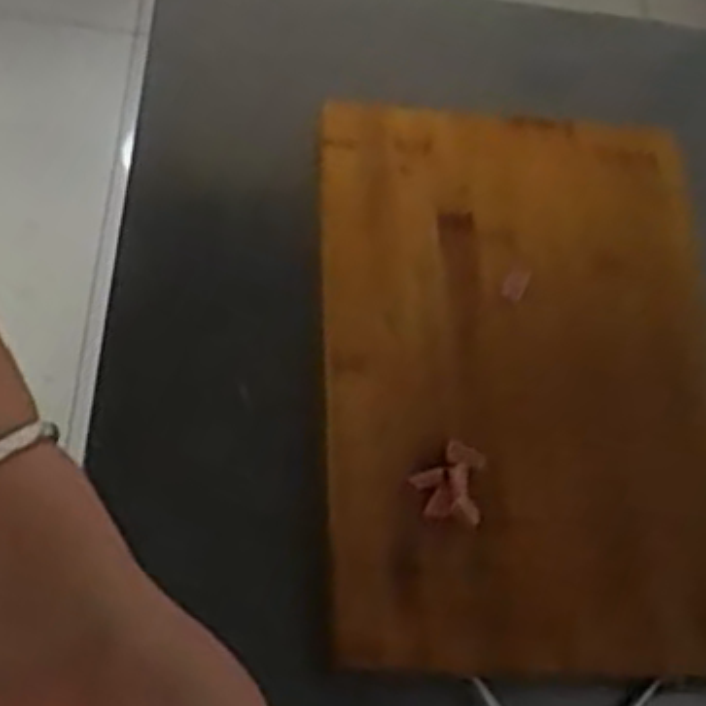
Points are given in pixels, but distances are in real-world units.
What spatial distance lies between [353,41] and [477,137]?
0.121m

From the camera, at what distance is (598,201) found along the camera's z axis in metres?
0.601

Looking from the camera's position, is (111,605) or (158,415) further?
(158,415)

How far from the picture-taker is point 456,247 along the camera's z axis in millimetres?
569

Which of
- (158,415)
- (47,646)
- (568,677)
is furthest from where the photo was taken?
(158,415)

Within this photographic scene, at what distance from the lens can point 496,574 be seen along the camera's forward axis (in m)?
0.502

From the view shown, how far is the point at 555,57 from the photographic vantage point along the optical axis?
0.675 m

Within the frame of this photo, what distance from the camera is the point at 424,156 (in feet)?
1.973

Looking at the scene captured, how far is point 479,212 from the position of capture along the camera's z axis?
0.585 metres

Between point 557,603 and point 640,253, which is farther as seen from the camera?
point 640,253

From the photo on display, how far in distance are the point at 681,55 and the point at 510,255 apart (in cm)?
21.4

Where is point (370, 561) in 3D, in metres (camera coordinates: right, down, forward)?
(0.007, 0.089, 0.499)

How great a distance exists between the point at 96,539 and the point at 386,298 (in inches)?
10.59

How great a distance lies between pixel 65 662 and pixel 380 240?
0.320 m

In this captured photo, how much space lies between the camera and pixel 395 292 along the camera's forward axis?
1.809 ft

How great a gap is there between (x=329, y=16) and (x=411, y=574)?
0.326 meters

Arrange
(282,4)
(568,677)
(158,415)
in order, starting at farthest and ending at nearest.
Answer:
1. (282,4)
2. (158,415)
3. (568,677)

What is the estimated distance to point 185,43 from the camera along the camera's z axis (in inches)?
24.39

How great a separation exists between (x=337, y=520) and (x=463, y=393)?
82mm

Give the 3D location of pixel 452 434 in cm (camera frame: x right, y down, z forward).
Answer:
(4.4, 3.6, 52.3)

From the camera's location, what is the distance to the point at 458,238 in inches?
22.53

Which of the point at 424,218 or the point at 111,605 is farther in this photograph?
the point at 424,218

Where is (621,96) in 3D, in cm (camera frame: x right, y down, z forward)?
(16.3, -15.6, 72.8)
